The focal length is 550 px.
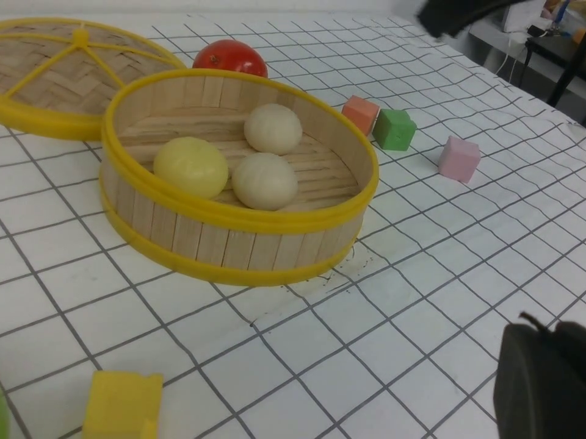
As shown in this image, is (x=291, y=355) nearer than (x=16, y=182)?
Yes

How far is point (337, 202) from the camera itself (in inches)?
18.54

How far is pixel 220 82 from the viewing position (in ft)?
1.704

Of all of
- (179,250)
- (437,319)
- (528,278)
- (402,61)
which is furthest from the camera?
(402,61)

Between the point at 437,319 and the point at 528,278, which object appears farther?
the point at 528,278

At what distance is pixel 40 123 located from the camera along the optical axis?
0.477 meters

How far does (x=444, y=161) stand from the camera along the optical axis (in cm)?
60.4

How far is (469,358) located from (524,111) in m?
0.570

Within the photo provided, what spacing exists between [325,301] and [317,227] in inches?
2.37

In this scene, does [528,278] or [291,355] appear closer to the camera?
[291,355]

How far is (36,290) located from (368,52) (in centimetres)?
65.1

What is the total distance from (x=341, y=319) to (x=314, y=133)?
8.28 inches

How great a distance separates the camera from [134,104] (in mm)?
470

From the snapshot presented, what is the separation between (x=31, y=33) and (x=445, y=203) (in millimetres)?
441

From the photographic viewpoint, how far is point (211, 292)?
15.52 inches

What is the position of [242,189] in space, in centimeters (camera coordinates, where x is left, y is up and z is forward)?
(3.8, 2.3, 42.5)

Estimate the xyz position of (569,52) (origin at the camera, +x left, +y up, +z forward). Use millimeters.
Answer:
(-657, 398, 1284)

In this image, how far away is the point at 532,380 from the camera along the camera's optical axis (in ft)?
0.301

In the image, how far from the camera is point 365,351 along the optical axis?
0.386m

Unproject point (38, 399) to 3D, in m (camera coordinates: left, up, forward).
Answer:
(0.136, -0.097, 0.306)

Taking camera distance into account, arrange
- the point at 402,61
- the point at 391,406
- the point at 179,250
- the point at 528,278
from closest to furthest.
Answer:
the point at 391,406 → the point at 179,250 → the point at 528,278 → the point at 402,61

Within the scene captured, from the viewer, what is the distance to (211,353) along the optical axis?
0.354m

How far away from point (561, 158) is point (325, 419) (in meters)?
0.570
